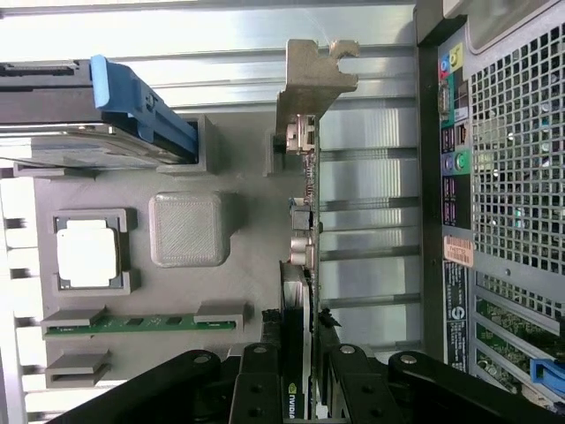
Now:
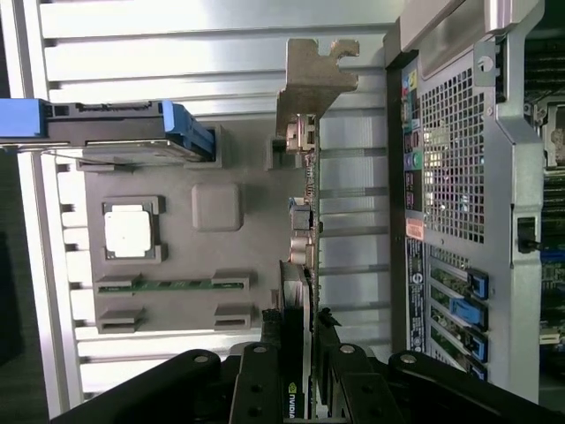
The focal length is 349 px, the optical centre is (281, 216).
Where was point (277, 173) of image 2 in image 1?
[279, 179]
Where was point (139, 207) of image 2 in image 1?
[102, 222]
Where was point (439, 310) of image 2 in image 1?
[486, 354]
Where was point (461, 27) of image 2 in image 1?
out of view
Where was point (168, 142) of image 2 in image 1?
[109, 129]
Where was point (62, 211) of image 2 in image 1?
[6, 227]
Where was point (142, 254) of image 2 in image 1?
[106, 283]
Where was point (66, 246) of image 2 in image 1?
[12, 271]
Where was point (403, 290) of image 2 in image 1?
[440, 327]
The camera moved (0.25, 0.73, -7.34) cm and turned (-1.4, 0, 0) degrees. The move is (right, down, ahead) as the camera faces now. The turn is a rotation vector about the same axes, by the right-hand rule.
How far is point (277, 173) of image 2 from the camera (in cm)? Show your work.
Match in image 1: (279, 179)
Lens distortion: small
Without the rotation = (279, 179) rotated by (1.4, 0, 0) degrees = (279, 170)
Parallax in y = 170 - 173 = -3 px, too small to triangulate
Depth ≈ 34.3 cm
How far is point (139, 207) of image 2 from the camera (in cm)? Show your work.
Match in image 1: (102, 222)
Lens distortion: small
Without the rotation = (102, 222) rotated by (1.4, 0, 0) degrees = (102, 213)
Parallax in x = 102 - 139 = -37 px
Pixels from centre = 102 - 281 = -179 px
Depth = (focal length * move right - pixels from centre * move ahead) / parallax = (349 * 0.25 - (-179) * (-7.34)) / (-37) = (87.25 - 1313.86) / (-37) = -1226.61 / (-37) = 33.2 cm
